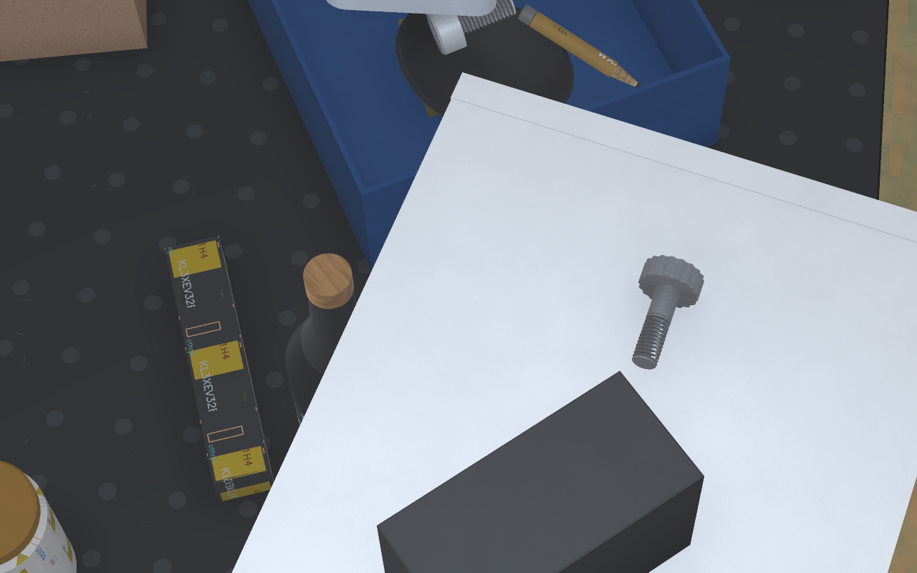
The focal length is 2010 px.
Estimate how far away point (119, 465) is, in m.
1.50
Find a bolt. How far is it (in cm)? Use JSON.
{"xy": [458, 25], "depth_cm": 157.3}
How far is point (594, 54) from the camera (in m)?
1.60
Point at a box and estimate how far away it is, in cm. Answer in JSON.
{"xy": [219, 369], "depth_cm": 149.6}
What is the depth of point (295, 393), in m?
1.33
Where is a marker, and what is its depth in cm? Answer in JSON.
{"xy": [574, 45], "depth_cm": 159.6}
